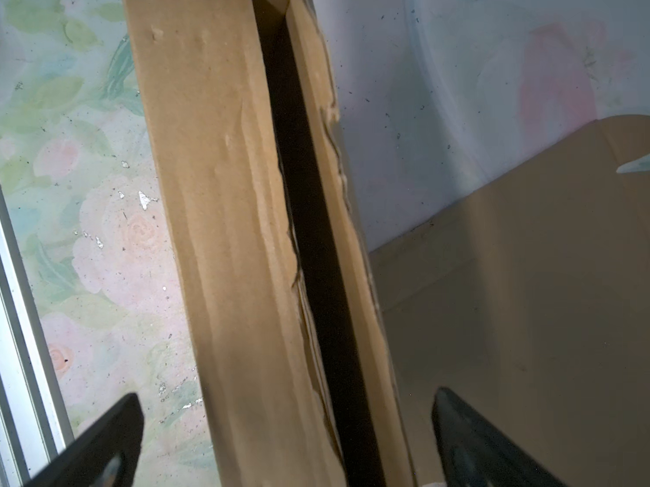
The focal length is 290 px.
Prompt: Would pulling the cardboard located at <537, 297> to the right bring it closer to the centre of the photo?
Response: No

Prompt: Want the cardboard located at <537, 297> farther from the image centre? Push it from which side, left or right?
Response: Left

